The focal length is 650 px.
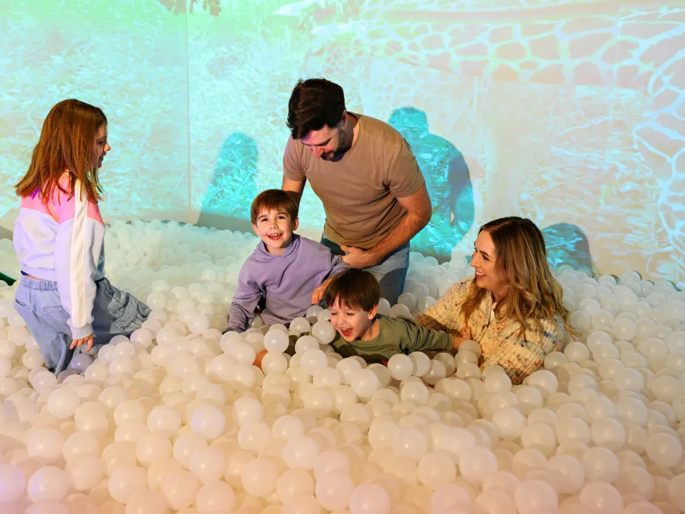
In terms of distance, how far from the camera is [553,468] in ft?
5.18

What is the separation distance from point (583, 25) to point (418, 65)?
836mm

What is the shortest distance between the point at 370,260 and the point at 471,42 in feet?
4.57

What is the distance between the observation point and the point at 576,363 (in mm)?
2144

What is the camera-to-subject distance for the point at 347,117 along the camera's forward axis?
7.55ft

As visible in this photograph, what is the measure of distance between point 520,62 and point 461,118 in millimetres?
395

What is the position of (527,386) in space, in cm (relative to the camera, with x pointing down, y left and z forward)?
(38, -54, 192)

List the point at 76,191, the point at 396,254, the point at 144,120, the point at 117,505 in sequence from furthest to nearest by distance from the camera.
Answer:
the point at 144,120
the point at 396,254
the point at 76,191
the point at 117,505

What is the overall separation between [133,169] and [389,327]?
265 cm

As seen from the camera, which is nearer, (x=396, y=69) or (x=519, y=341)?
(x=519, y=341)

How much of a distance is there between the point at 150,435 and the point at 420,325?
1025 millimetres

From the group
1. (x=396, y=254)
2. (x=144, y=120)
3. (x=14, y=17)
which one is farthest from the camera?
(x=144, y=120)

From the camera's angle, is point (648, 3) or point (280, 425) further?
point (648, 3)

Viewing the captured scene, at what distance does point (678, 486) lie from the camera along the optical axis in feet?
5.00

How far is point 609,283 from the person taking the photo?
2.88 m

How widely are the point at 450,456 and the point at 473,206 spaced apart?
2.02 meters

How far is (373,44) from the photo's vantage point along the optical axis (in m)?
3.52

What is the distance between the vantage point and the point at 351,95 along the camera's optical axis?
12.0ft

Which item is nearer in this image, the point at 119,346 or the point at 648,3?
the point at 119,346

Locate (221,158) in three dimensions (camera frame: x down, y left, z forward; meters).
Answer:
(-0.66, 0.80, 4.34)

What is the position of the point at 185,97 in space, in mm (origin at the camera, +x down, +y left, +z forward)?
(-1078, 1064, 4401)

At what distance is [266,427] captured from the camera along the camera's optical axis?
5.47 feet

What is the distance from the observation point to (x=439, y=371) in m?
2.08
